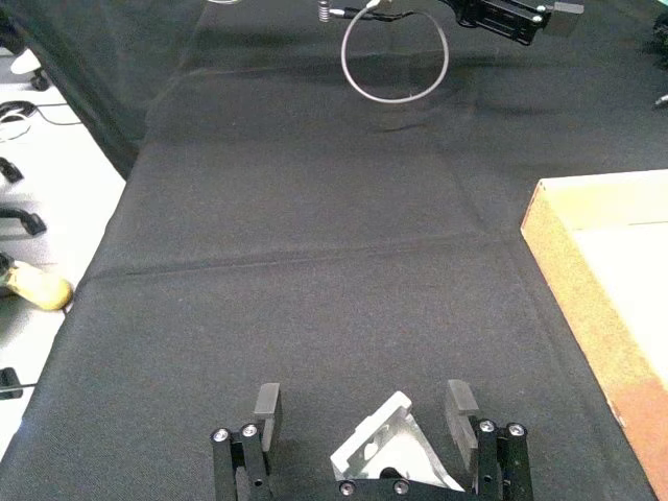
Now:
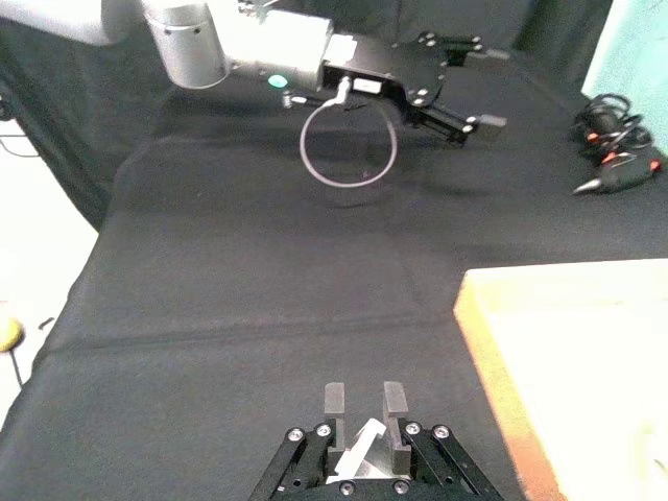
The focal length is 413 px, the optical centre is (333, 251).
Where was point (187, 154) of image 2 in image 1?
[218, 86]
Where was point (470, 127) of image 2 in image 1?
[540, 18]
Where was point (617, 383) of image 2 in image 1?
out of view
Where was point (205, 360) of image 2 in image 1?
[249, 284]
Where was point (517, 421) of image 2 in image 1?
[608, 339]
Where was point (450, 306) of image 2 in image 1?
[517, 225]
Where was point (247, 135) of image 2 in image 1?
[281, 64]
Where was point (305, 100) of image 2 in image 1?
[343, 12]
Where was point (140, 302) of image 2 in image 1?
[178, 229]
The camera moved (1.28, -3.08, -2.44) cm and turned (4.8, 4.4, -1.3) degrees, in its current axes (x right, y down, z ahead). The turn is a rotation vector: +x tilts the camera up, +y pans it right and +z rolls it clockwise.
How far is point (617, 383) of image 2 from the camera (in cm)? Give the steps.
Same point in image 1: out of view, so can't triangulate
Depth by eye ~ 25.7 cm
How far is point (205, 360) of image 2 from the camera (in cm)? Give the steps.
Same point in image 1: (249, 284)
Lens distortion: small
With the camera's turn undone = (249, 284) rotated by (-4.8, -4.4, 1.3) degrees = (213, 318)
Disparity in y = 318 - 360 = -42 px
Pixels from centre = 318 - 251 = 67 px
Depth = (focal length * move down - pixels from centre * move ahead) / disparity = (413 * (-3.08) - 67 * (-2.44)) / (-42) = (-1272.04 - (-163.48)) / (-42) = -1108.56 / (-42) = 26.4 cm
